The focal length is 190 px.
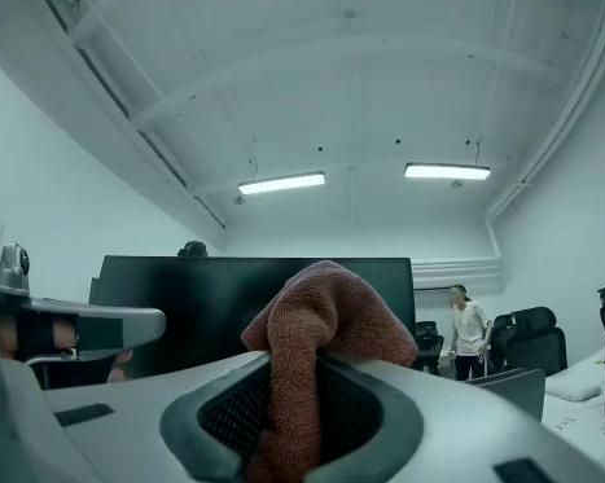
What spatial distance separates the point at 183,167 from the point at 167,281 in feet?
11.669

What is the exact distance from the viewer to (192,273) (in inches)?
11.57

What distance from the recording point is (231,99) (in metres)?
2.027

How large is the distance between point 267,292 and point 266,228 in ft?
12.257

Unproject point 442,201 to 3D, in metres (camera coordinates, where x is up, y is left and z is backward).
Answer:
(0.731, -2.472, -3.044)

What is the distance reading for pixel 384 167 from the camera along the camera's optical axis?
2.711m

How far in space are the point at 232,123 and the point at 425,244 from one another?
3434 millimetres

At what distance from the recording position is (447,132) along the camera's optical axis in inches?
83.35

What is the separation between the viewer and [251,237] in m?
3.954

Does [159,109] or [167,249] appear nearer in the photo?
[159,109]

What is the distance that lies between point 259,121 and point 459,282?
13.055 feet

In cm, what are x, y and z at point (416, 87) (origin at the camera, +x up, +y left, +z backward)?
(174.6, -128.5, -172.5)

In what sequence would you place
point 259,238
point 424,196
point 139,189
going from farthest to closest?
point 259,238
point 424,196
point 139,189

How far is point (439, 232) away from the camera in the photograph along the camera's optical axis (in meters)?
2.959

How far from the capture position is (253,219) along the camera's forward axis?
412.6 centimetres

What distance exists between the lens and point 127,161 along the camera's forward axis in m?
2.059

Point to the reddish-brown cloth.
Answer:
(323, 315)

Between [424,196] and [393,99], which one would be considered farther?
[424,196]
